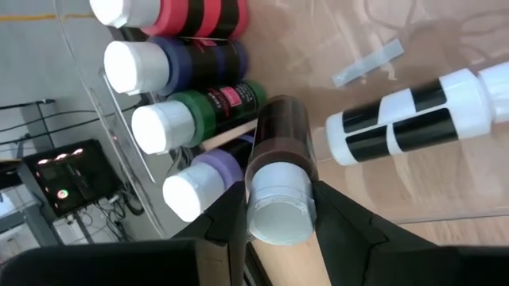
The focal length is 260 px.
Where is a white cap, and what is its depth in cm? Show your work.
Position in the image: (161, 120)
Opposite edges: (158, 104), (168, 150)
Size in the image = sqrt((168 - 158)^2 + (150 - 104)^2) = 47 px
Real size: about 2.5 cm
Distance = focal length * real size / size in the image = 260 * 2.5 / 47 = 13.8 cm
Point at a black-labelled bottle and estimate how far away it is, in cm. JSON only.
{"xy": [281, 173], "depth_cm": 9.9}
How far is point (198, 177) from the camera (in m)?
0.137
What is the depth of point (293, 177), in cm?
9.8
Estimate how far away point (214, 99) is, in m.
0.154
